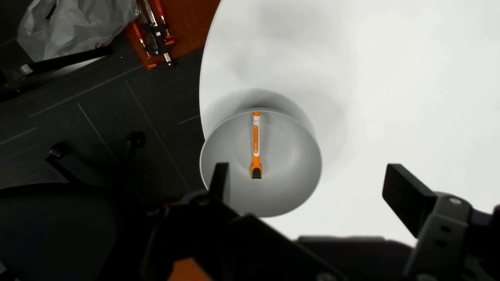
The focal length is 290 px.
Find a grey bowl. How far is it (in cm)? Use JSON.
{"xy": [290, 176], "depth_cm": 46.2}
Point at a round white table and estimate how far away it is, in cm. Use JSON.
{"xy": [371, 97], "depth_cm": 41.7}
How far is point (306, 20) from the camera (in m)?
0.374
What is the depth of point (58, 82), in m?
1.173
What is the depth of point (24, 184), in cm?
139.0
